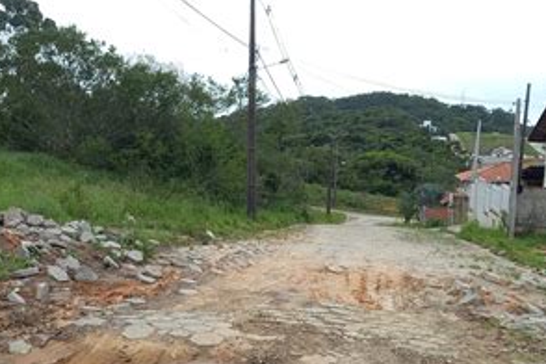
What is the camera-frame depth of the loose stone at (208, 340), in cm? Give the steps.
Edges: (189, 339), (224, 339)
Physical size parallel to the image plane: about 27.3 cm
Apparent size = 224 - 189 = 35 px
Focal length: about 700 px
Distance from the camera = focal length * physical size / apparent size = 700 * 27.3 / 35 = 546.0 cm
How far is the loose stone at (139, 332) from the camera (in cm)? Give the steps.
Edges: (121, 332), (154, 330)
Physical size parallel to the image plane: about 26.3 cm
Apparent size = sqrt((154 - 121)^2 + (332 - 330)^2) = 33 px
Distance from the camera = focal length * physical size / apparent size = 700 * 26.3 / 33 = 557.9 cm
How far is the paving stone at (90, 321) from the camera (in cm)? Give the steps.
Edges: (73, 322), (106, 321)
Physical size parallel to the image plane: about 27.3 cm
Apparent size = sqrt((106 - 73)^2 + (322 - 321)^2) = 33 px
Distance from the camera = focal length * physical size / apparent size = 700 * 27.3 / 33 = 579.1 cm
